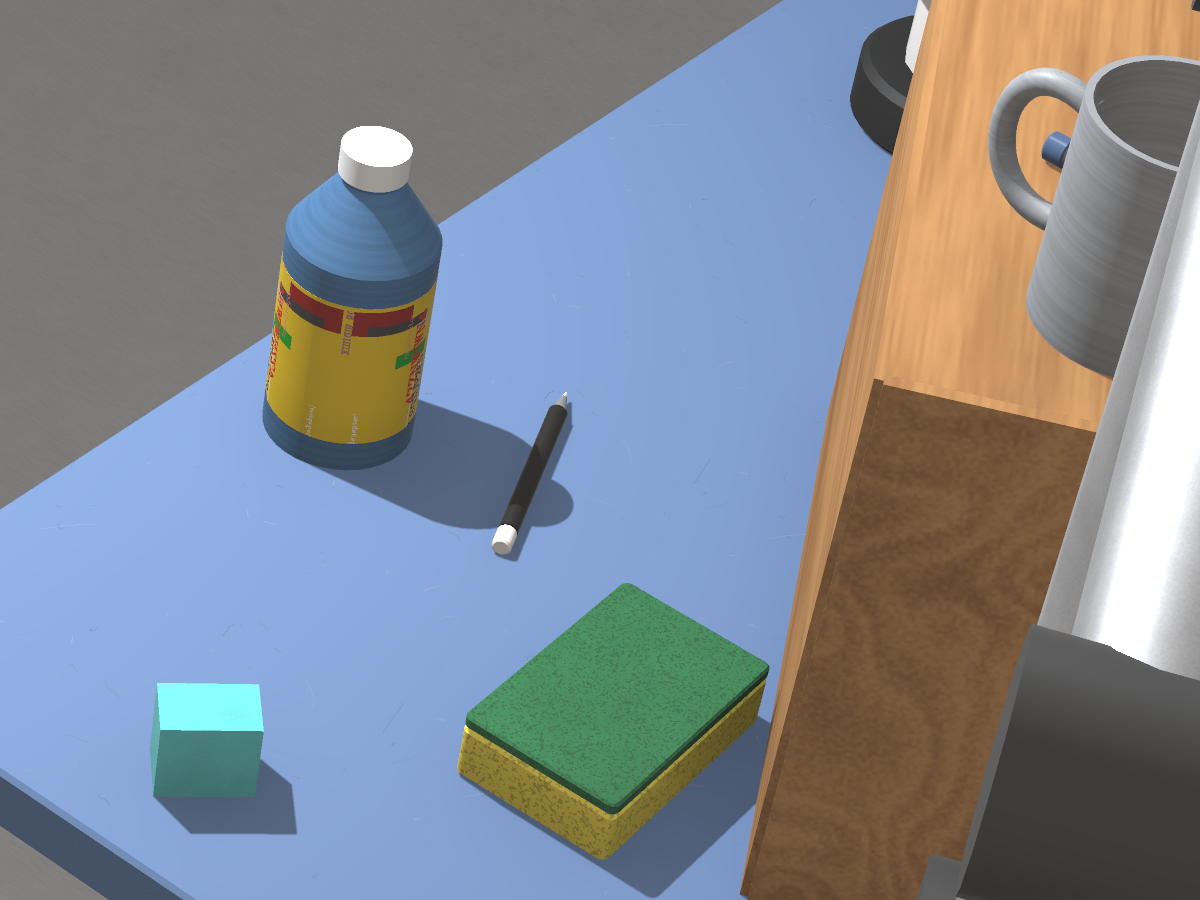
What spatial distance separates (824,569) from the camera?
127.7 centimetres

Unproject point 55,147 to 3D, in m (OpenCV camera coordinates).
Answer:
(-0.487, -0.270, 3.165)

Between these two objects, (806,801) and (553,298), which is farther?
(553,298)

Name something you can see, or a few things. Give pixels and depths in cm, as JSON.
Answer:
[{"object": "sponge", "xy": [612, 719], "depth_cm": 140.1}, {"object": "pen", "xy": [530, 477], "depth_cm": 154.7}]

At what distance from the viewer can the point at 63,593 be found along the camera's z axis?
4.775 ft

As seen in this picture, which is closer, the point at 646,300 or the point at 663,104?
the point at 646,300

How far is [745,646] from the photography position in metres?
1.497

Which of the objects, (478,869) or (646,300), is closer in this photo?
(478,869)

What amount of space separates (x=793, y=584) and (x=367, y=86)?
6.088ft

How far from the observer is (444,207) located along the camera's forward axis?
10.458ft

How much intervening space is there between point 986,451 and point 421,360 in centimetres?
37.3

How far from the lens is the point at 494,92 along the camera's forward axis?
10.978ft

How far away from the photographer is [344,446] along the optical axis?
1.537m

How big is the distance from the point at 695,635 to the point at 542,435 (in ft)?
0.531

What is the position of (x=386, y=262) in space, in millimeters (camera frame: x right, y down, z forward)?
(-89, -78, 1482)

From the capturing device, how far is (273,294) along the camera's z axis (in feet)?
9.998

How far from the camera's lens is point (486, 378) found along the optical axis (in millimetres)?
1612

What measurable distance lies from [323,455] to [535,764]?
22.2 centimetres
